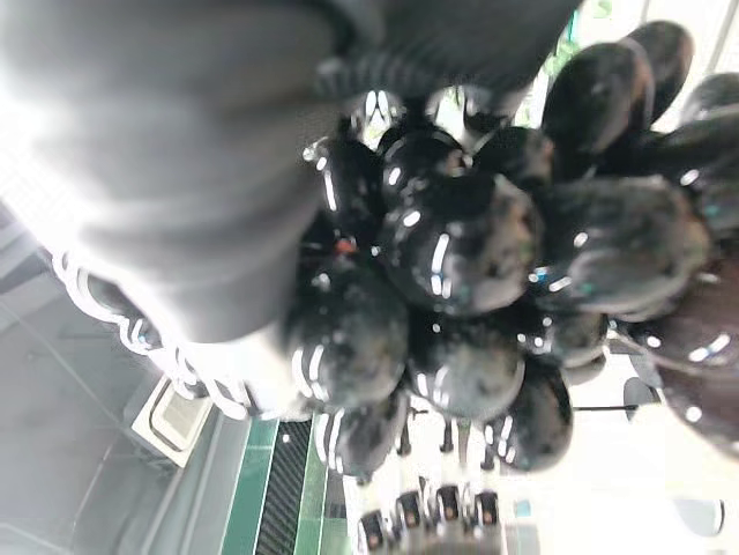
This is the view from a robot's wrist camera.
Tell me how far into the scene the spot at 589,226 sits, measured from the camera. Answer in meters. 0.064 m from the camera.
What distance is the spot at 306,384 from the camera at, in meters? The camera is 0.073 m from the spot at 306,384.
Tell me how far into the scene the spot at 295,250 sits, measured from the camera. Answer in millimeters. Roughly 69 mm.
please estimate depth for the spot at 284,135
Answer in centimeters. 5.6 cm or so.
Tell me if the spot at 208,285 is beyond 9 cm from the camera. No
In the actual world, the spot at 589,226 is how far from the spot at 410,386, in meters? Best guess: 0.049 m.
